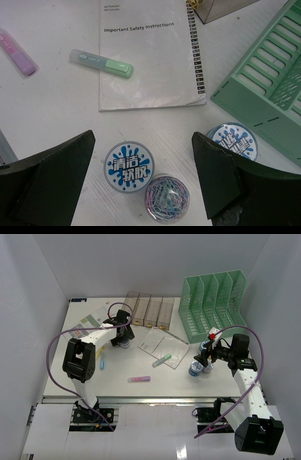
With the gripper as reference, the cleaning-gel jar seen at (x=128, y=167) sits to the left.
The range from the camera to the cleaning-gel jar seen at (x=128, y=167) is 9in.
